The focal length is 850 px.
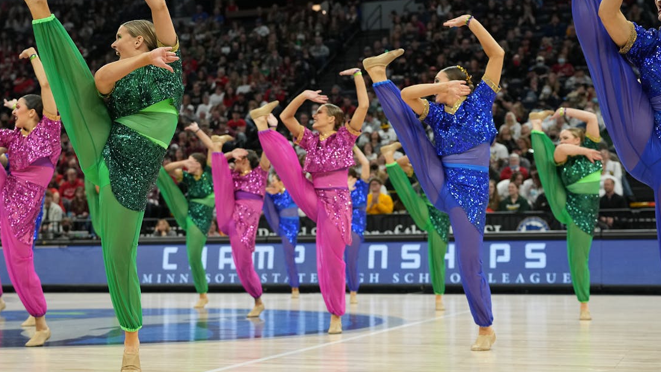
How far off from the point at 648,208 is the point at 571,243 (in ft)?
13.5

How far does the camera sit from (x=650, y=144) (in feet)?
12.5

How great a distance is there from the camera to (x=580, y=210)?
25.9 feet

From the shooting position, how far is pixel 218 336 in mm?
6454

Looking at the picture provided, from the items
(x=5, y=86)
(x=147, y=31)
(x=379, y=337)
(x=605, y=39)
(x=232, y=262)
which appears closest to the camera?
(x=605, y=39)

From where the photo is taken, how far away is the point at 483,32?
5.59 meters

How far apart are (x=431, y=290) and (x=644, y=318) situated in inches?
183

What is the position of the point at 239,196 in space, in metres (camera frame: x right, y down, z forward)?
(-1.02, 0.12, 9.48)

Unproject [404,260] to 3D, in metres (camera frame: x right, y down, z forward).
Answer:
(1.06, 1.08, 12.33)

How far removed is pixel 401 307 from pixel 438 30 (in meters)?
10.7

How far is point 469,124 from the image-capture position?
5.62 metres

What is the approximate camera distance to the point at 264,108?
6.95 metres

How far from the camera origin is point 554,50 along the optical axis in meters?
17.3

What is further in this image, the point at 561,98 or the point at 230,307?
the point at 561,98

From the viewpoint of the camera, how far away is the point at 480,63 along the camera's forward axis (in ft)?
55.7

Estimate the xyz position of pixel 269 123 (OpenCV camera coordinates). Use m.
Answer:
(-0.53, -0.55, 7.38)

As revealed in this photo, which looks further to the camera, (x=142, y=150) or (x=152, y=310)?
(x=152, y=310)

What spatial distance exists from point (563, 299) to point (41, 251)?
8264 mm

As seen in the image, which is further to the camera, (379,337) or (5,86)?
(5,86)

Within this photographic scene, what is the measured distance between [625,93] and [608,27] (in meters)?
0.30

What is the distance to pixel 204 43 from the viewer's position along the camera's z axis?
2205 centimetres

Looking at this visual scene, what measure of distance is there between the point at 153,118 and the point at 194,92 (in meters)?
15.5

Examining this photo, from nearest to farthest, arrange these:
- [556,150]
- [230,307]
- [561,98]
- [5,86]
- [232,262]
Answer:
[556,150]
[230,307]
[232,262]
[561,98]
[5,86]
